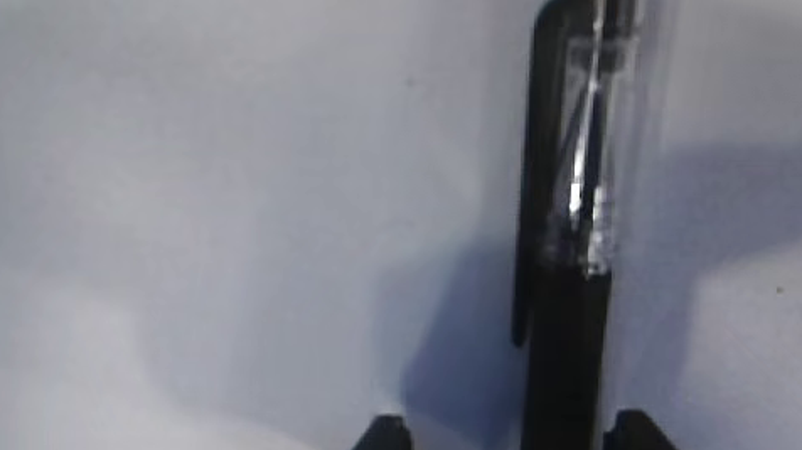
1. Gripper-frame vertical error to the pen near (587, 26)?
Up: 0.058 meters.
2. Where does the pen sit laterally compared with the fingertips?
Right: 0.010 meters.
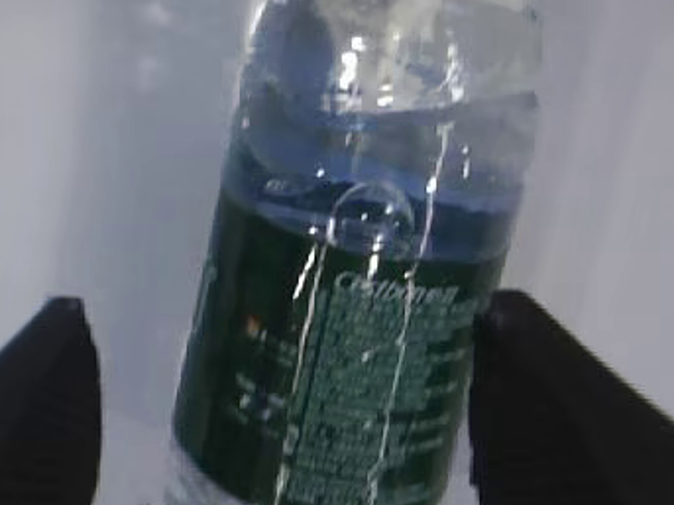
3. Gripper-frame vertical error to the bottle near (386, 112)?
Up: 0.005 meters.
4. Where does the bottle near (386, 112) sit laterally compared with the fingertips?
Right: 0.020 meters.
